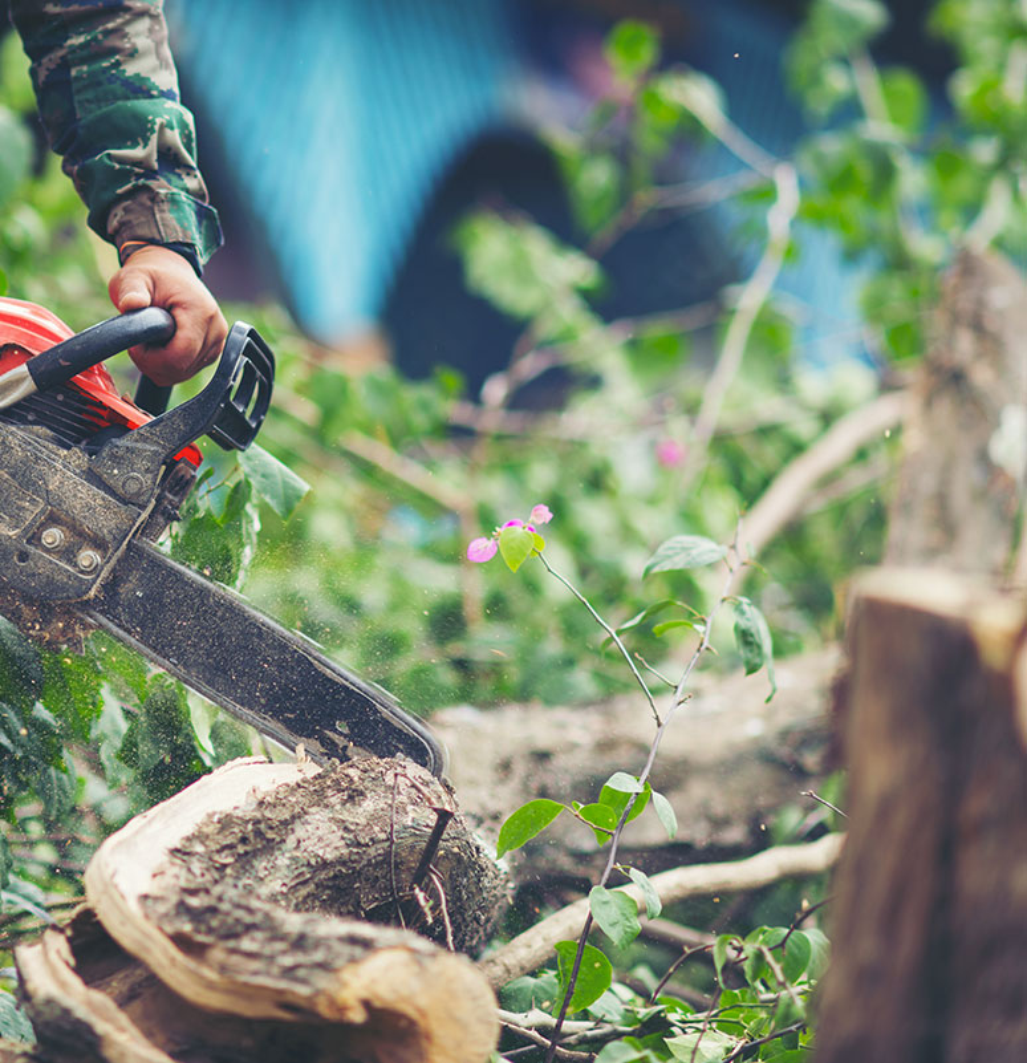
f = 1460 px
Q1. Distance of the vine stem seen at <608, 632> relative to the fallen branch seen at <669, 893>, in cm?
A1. 24.4 cm

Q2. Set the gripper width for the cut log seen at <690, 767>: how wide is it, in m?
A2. 0.173 m

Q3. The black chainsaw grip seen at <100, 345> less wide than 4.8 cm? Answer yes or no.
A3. Yes

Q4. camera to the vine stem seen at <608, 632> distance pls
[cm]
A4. 113.0 cm

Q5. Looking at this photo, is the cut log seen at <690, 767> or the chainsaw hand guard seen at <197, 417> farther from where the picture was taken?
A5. The cut log

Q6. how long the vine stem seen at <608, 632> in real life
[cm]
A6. 16.1 cm

